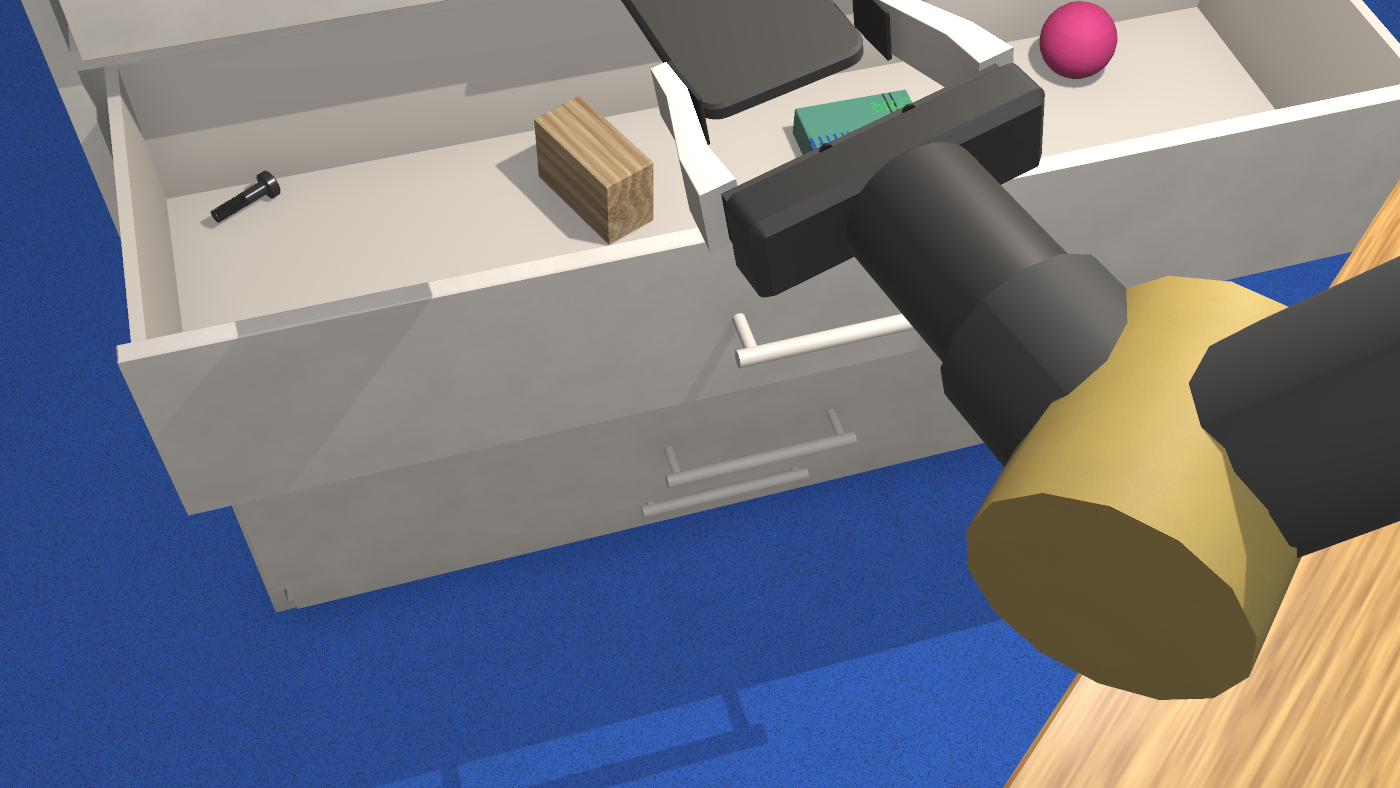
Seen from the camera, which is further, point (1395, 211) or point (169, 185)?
point (169, 185)

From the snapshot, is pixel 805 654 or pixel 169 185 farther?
pixel 805 654

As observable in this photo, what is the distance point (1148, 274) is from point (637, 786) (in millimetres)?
653

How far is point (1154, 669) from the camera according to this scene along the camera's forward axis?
42.8 centimetres

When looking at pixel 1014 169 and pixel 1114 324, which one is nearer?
pixel 1114 324

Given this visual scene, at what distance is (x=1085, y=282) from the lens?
1.488ft

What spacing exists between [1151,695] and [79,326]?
4.748ft

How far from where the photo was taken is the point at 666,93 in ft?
1.838

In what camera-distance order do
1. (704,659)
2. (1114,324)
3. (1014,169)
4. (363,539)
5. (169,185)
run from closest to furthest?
1. (1114,324)
2. (1014,169)
3. (169,185)
4. (363,539)
5. (704,659)

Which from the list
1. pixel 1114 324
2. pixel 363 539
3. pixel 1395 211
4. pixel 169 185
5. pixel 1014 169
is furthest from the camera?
pixel 363 539

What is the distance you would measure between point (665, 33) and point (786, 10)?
0.049 metres

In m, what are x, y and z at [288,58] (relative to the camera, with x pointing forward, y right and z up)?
(0.978, -0.269, 0.219)

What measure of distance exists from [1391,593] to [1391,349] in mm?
270

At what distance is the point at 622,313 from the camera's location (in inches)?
33.84

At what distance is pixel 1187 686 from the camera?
1.396 feet

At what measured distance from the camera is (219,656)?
4.588 ft

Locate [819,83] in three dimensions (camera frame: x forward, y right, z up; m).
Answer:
(1.129, 0.090, 0.234)

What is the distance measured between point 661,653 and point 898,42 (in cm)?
92.0

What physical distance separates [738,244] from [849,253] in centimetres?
4.1

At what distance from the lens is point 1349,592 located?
60.6 cm

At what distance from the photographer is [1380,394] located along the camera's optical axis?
1.238 feet

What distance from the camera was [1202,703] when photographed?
575 millimetres

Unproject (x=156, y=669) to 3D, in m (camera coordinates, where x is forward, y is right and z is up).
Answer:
(1.389, -0.504, -0.255)
